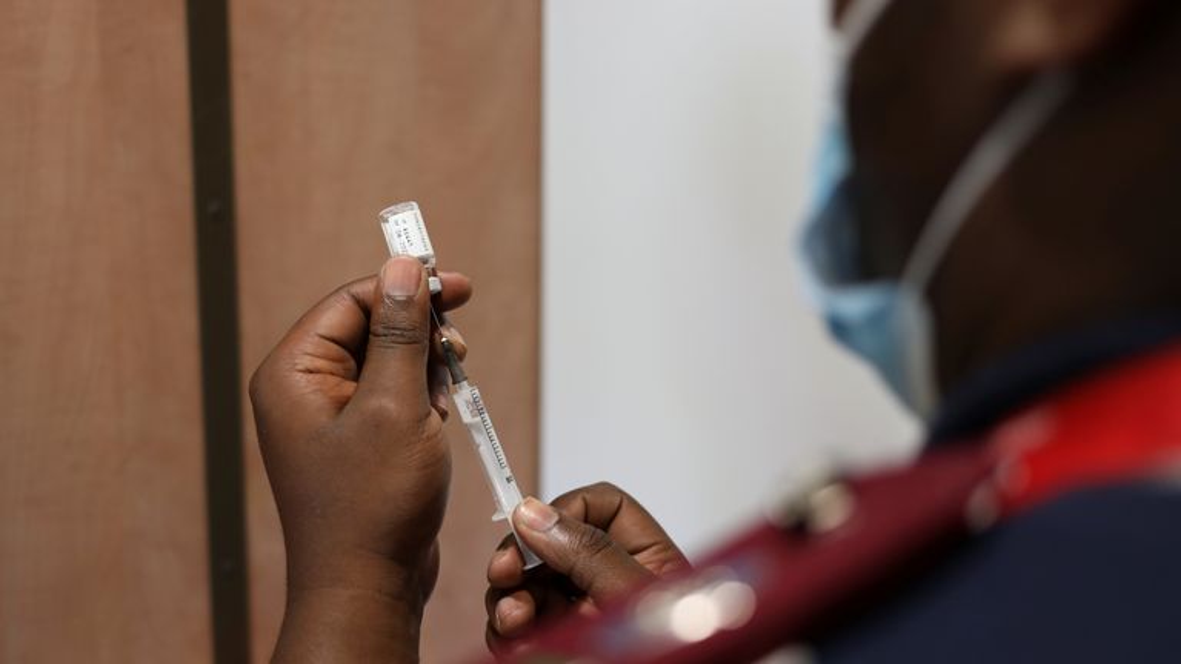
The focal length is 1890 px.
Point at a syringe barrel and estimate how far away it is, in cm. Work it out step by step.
Position in the image: (492, 460)
Endpoints: (462, 383), (532, 567)
Apparent size = √((532 - 462)² + (567 - 383)²) = 197 px
Physical size ≈ 7.4 cm
Depth = focal length · physical size / apparent size = 1890 · 7.4 / 197 = 71.0 cm
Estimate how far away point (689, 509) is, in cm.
92.3
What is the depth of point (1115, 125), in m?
0.449
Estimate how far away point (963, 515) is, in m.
0.448
